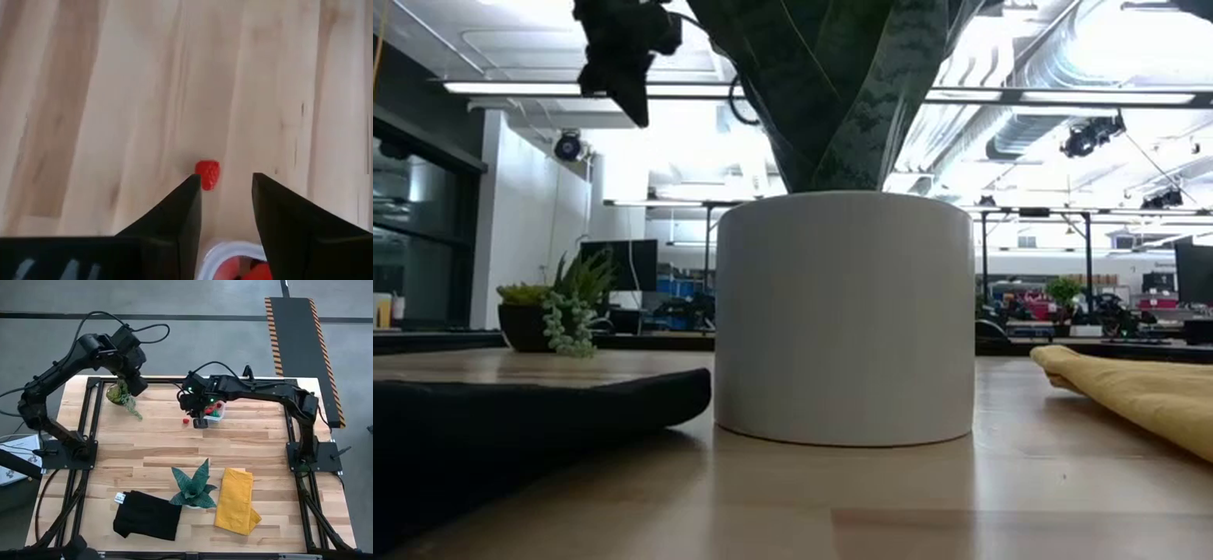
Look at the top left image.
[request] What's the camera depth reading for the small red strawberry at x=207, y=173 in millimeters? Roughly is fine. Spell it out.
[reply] Two hundred twenty millimetres.
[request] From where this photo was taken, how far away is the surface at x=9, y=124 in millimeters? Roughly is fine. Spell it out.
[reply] Two hundred twenty-eight millimetres.
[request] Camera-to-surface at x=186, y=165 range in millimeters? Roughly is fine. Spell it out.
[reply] Two hundred thirty-seven millimetres.
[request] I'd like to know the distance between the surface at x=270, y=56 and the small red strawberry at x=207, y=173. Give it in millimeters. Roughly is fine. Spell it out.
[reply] One hundred forty-four millimetres.
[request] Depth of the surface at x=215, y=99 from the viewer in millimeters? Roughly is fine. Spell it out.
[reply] Two hundred forty-nine millimetres.
